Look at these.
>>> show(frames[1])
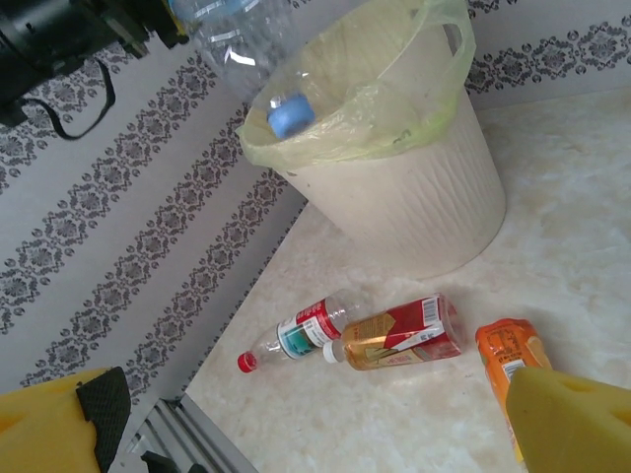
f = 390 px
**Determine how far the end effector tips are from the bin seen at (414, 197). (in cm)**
36.9

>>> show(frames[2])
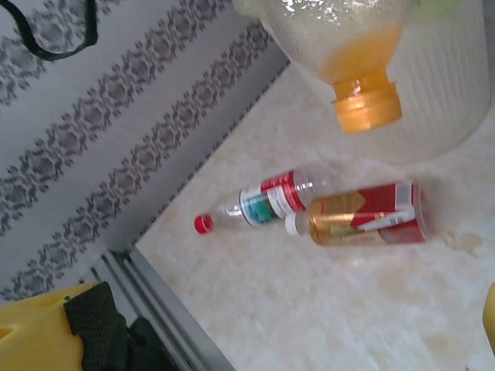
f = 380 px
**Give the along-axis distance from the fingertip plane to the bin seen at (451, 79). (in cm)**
35.2

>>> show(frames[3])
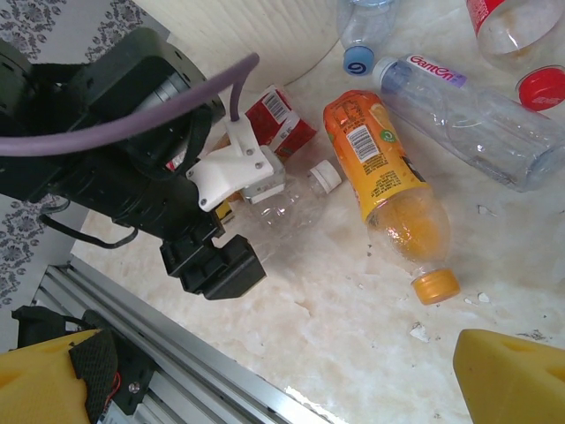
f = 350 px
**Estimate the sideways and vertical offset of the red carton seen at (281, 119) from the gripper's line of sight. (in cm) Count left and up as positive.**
(0.1, 0.4)

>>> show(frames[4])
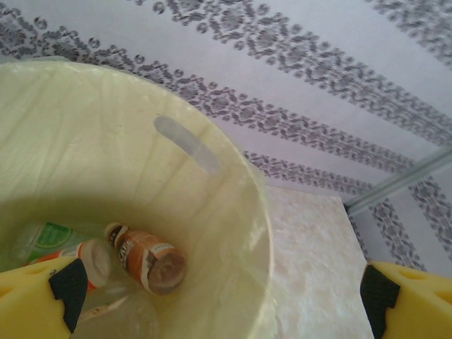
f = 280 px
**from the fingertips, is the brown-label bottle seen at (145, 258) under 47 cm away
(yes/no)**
yes

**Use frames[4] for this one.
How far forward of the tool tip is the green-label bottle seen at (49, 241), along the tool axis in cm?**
21.5

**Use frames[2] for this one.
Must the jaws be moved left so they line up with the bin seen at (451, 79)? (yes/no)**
no

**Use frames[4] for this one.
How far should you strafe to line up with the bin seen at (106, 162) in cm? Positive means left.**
14.4

